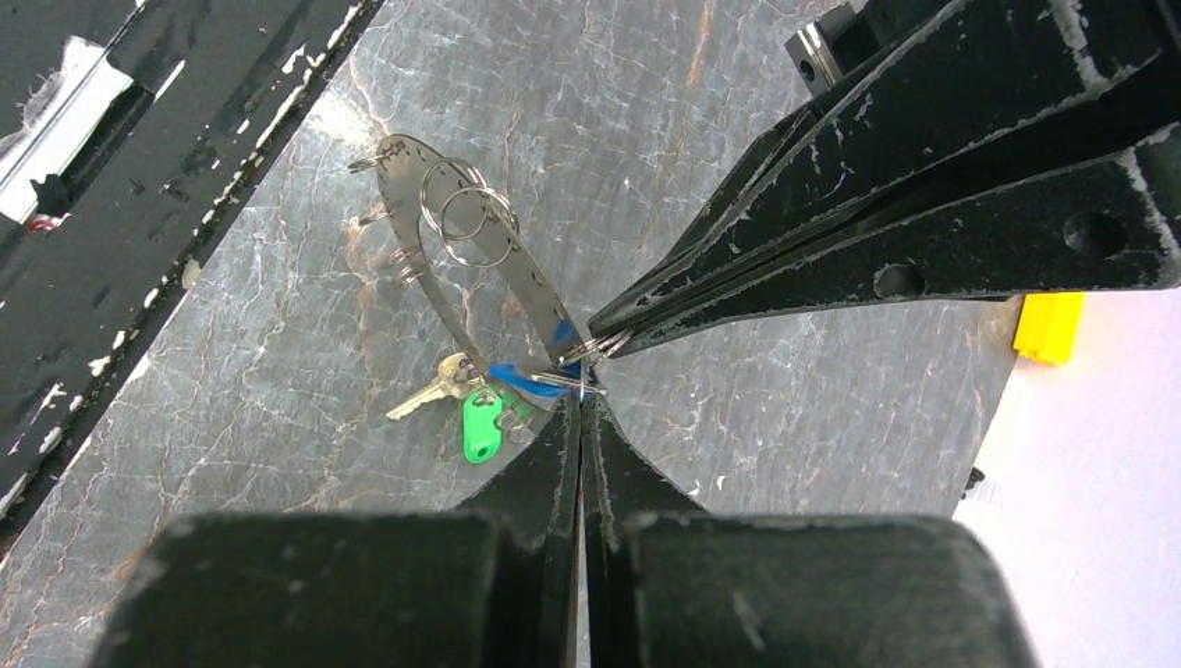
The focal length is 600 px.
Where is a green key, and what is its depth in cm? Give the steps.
Location: (481, 407)
Opposite edges: (482, 388), (482, 462)
Size in the image = 462 - 388 = 74 px
Physical size ≈ 4.2 cm
Depth = focal length * physical size / size in the image = 600 * 4.2 / 74 = 34.1 cm
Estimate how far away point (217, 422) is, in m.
0.27
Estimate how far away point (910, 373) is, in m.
0.56
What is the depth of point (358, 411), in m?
0.30
